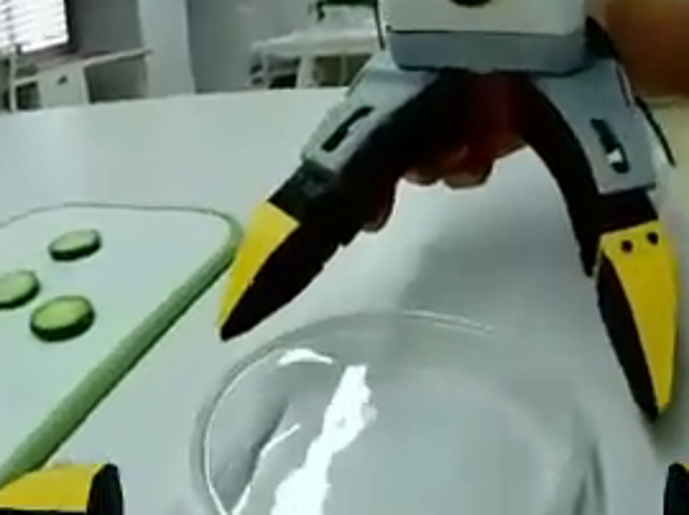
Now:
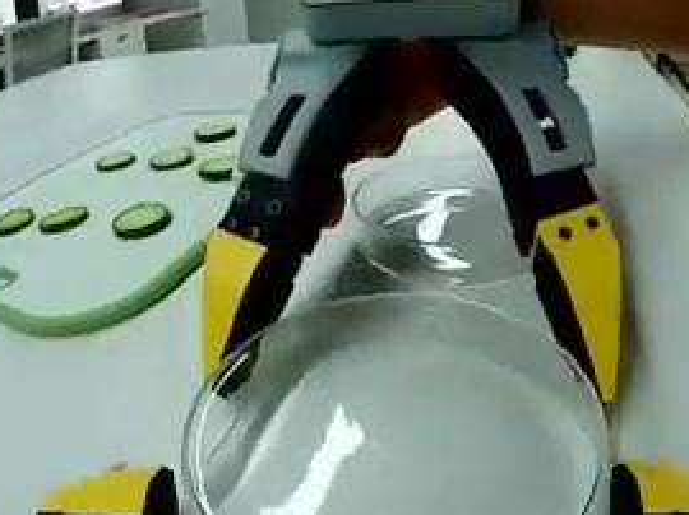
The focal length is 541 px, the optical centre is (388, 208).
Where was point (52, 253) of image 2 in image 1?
out of view
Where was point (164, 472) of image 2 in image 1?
on the gripper
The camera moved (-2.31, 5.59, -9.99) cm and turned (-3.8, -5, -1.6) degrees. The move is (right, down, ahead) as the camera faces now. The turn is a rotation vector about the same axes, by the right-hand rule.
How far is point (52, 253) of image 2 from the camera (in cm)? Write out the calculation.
Same point in image 1: out of view, so can't triangulate
Estimated depth ≈ 23.3 cm
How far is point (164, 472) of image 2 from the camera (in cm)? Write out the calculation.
Same point in image 1: it moves with the camera, so can't triangulate
Estimated depth ≈ 9.7 cm
